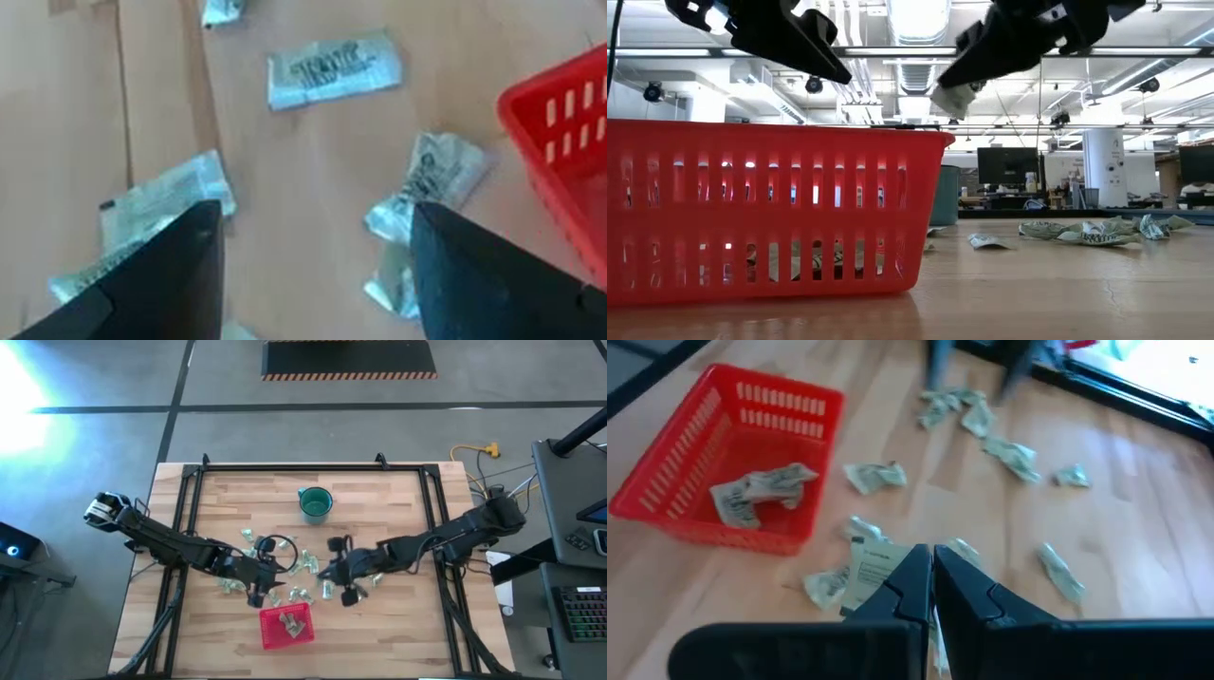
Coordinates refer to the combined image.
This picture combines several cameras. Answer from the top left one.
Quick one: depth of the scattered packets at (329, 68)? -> 29.4 centimetres
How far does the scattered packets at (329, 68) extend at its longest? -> 6.1 centimetres
